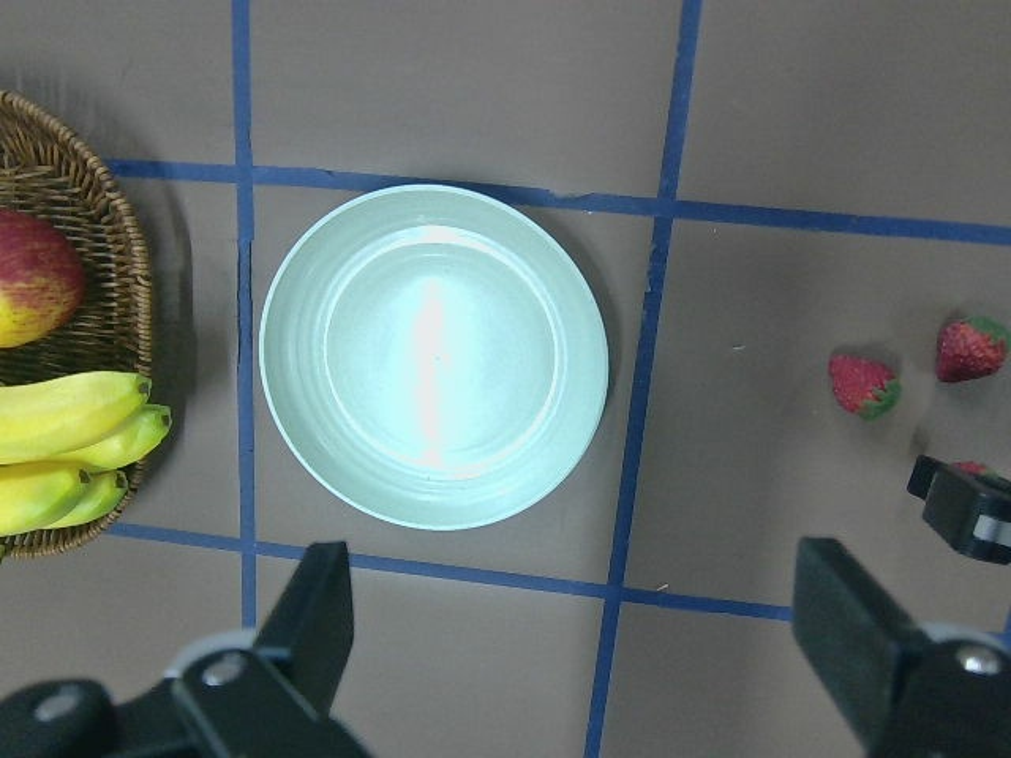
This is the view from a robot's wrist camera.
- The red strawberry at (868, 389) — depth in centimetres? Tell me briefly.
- Depth: 38.7cm.
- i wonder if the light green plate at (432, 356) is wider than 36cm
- No
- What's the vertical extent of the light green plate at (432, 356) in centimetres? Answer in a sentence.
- Its top is 2.3cm up.
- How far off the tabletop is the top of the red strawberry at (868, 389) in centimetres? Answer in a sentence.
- Its top is 3.1cm up.
